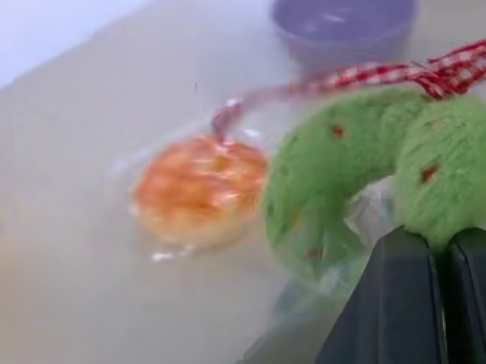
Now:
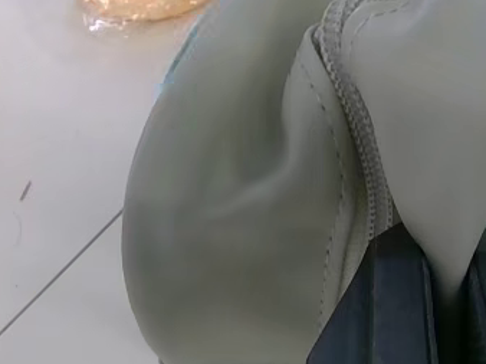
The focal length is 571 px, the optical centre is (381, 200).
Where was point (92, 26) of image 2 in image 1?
[154, 253]
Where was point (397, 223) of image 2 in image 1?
on the gripper
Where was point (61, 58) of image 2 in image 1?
[128, 282]
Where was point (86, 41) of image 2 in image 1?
[149, 266]
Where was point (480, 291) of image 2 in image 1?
on the gripper
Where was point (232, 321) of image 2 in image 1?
out of view
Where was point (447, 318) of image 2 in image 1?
on the gripper
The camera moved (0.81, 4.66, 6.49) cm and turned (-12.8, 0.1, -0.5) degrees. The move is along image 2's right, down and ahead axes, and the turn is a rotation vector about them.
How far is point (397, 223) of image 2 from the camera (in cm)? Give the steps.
Match in image 1: it moves with the camera, so can't triangulate
Estimated depth ≈ 8.7 cm
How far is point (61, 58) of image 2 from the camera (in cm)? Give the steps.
Match in image 1: (128, 282)
Lens distortion: too large to triangulate
Estimated depth ≈ 30.6 cm
